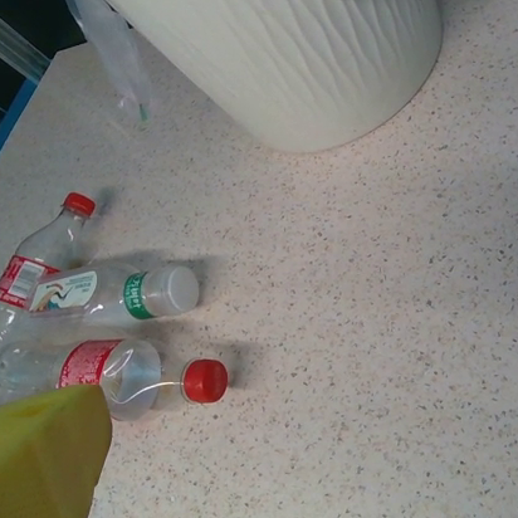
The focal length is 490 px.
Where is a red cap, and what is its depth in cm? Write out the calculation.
Position in the image: (204, 375)
Edges: (184, 381), (228, 381)
Span in the image = 228 − 184 = 44 px
Actual span ≈ 3.1 cm
Depth = focal length × actual span / span in the image = 490 × 3.1 / 44 = 34.5 cm
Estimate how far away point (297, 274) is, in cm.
39.6
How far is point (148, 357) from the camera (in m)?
0.37
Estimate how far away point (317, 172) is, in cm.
43.7
